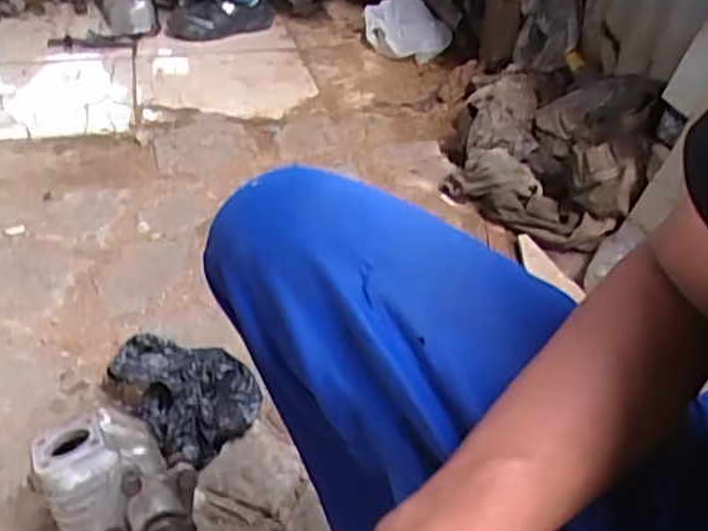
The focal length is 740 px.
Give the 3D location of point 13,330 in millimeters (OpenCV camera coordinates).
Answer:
(-455, 87, 994)

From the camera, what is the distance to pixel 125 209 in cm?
123.1

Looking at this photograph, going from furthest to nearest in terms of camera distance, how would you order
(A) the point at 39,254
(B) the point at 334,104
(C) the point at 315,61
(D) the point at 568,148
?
(C) the point at 315,61 → (B) the point at 334,104 → (D) the point at 568,148 → (A) the point at 39,254

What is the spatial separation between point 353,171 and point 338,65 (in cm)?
54.1

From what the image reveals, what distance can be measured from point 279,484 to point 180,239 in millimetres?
494

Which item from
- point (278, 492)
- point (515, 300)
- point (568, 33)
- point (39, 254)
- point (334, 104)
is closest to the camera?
point (515, 300)

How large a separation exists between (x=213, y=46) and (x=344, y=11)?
375mm

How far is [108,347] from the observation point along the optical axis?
97.0 centimetres

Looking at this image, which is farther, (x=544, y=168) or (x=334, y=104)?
(x=334, y=104)

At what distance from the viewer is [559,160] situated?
1227mm

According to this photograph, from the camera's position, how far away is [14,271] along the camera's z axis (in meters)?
1.080

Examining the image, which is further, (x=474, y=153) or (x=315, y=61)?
(x=315, y=61)

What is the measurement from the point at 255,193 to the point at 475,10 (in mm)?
1557

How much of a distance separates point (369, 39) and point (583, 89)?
70.8 cm

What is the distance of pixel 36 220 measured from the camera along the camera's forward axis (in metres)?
1.202

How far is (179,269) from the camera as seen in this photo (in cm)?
110.2

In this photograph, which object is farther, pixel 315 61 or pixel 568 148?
pixel 315 61

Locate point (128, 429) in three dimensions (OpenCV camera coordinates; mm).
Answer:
(-217, 157, 710)

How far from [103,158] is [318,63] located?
0.637 metres

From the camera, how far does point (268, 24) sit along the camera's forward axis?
1.916 metres

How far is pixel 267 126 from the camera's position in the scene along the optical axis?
150.8 centimetres

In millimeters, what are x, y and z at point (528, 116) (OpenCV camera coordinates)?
(314, -267, 1324)

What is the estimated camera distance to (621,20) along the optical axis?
129.4 centimetres
